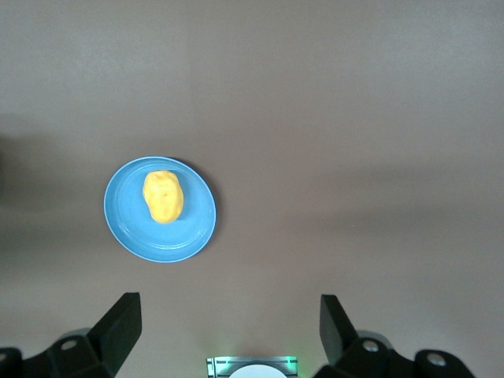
Which side of the yellow potato is its near side to the gripper, right or left, as the camera sees it?
[A] right [B] left
[A] right

If the image were mirrored left to right before planning, on which side, left or right, would the blue plate at pixel (156, 242) appear?
[A] right [B] left
[A] right

A person stands in front of the camera, facing it. Which of their hands, right or left, is farther from the yellow potato?
[A] right [B] left
[B] left

